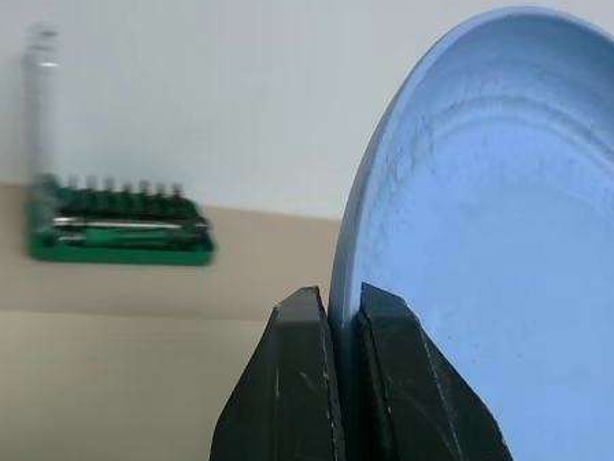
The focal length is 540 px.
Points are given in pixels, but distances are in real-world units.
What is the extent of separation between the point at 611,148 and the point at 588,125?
0.047ft

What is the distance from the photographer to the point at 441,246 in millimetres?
134

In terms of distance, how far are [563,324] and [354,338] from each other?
9.9 centimetres

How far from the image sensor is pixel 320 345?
0.07 m

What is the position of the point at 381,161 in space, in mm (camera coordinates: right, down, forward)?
(14, -13, 102)

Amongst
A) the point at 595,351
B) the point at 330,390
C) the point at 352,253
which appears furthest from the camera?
the point at 595,351

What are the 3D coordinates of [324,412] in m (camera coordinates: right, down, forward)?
(0.002, 0.021, 0.062)

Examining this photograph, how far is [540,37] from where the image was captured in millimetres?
159

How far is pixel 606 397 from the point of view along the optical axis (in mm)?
156

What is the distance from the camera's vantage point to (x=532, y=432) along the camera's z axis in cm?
13.3

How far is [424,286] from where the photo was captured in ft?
0.42

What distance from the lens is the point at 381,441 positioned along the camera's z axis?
63 mm

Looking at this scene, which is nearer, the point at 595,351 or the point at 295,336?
the point at 295,336

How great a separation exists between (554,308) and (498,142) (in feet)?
0.16

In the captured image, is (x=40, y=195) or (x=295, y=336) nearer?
(x=295, y=336)

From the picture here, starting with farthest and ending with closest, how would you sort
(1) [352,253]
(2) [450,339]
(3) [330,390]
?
(2) [450,339]
(1) [352,253]
(3) [330,390]

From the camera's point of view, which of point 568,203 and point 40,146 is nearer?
point 568,203

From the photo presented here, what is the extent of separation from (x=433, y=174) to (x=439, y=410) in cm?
8.1

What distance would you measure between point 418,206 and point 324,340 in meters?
0.07

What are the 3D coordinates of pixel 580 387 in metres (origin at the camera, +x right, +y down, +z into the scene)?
(0.075, 0.044, 0.150)

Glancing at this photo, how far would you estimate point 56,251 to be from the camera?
1.346 feet

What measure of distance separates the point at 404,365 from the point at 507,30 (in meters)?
0.11

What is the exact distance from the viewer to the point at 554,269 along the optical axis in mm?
159
